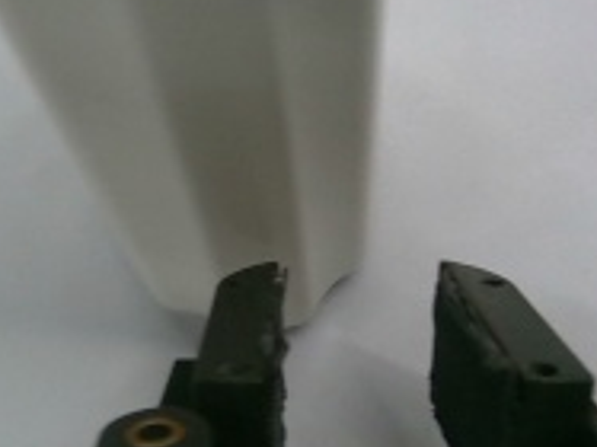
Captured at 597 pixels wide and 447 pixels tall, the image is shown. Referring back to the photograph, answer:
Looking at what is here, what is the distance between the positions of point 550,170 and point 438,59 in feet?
0.12

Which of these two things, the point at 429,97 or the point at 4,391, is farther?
the point at 429,97

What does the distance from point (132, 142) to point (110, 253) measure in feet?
0.19

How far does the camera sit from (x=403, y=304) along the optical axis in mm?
133

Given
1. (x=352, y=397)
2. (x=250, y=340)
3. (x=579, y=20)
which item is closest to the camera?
(x=250, y=340)

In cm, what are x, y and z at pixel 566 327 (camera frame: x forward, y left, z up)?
(12.8, -5.0, -2.0)

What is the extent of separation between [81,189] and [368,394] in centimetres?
7.6

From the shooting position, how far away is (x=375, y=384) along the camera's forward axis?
0.410ft

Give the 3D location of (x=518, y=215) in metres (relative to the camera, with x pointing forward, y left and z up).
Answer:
(0.141, -0.045, 0.001)

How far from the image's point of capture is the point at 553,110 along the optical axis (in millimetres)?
154

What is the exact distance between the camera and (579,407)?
7.1 centimetres

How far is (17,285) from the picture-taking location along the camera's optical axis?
14.1 centimetres

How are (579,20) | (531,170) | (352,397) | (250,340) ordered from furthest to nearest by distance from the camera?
(579,20) > (531,170) > (352,397) > (250,340)

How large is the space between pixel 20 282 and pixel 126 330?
2.6cm

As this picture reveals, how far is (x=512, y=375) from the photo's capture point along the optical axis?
0.237 ft

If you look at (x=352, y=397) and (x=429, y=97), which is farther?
(x=429, y=97)

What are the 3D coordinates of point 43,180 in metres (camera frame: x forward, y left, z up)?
(0.154, 0.056, 0.009)

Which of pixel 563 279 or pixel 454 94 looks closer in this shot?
pixel 563 279

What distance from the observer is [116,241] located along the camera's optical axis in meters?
0.14

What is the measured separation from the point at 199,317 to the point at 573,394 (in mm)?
79

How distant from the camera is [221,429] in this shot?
7.1 centimetres

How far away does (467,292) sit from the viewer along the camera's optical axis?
3.53 inches
